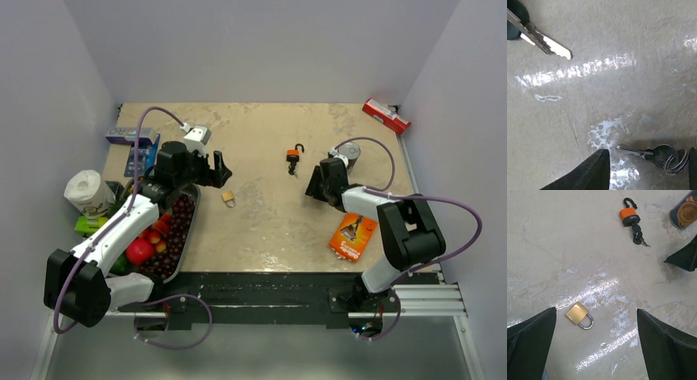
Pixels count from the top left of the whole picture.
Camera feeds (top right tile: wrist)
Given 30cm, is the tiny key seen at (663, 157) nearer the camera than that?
yes

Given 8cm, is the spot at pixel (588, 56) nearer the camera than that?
no

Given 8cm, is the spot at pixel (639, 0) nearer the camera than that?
no

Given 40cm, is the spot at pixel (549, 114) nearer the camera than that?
yes

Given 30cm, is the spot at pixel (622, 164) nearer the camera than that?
yes

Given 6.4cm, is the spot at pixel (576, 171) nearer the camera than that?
no

